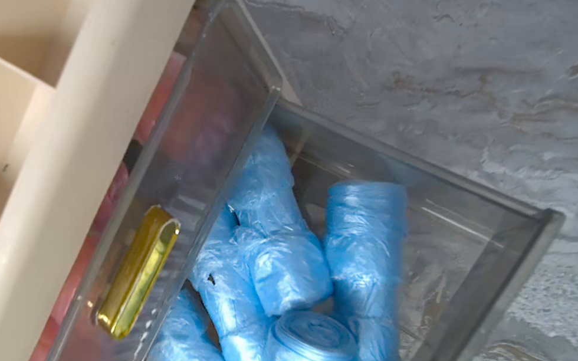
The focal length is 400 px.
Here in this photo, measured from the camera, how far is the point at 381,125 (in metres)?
0.34

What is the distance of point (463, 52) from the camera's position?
0.34 m

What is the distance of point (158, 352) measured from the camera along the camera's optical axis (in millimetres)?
211

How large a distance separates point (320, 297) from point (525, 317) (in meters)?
0.15

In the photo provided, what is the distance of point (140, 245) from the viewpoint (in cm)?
13.7

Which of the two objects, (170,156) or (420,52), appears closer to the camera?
(170,156)

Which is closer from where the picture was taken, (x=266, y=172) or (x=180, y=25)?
(x=180, y=25)

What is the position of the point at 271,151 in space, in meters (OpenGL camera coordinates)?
(-0.011, 0.014, -0.221)

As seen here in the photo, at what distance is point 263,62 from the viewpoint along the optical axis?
0.17 m

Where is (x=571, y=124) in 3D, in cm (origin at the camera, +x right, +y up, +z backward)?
(16.3, 2.8, -31.2)

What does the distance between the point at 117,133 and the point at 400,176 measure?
138mm

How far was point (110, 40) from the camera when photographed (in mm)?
107

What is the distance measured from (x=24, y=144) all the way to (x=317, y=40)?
28.3cm

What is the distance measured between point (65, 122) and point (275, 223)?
0.415ft

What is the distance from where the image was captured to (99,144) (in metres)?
0.11

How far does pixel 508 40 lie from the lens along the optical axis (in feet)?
1.09

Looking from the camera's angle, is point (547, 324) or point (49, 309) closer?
point (49, 309)
